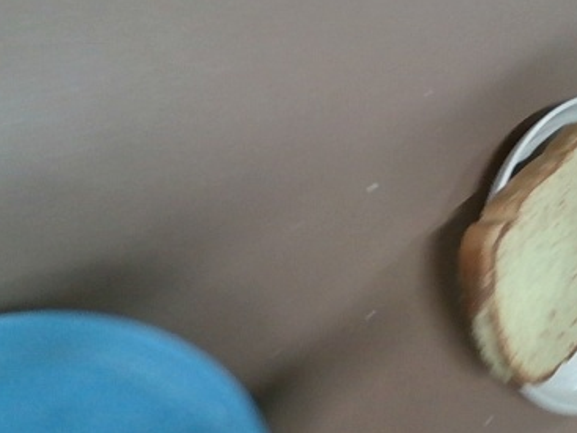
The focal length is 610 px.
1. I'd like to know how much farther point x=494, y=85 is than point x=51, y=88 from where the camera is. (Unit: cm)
8.6 centimetres.
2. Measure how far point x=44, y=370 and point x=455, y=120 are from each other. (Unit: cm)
23.6 centimetres.
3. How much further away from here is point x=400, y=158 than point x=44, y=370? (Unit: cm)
7.3 centimetres.
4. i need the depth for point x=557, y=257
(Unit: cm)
31.9 centimetres.
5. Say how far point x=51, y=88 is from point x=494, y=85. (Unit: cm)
23.1 centimetres.
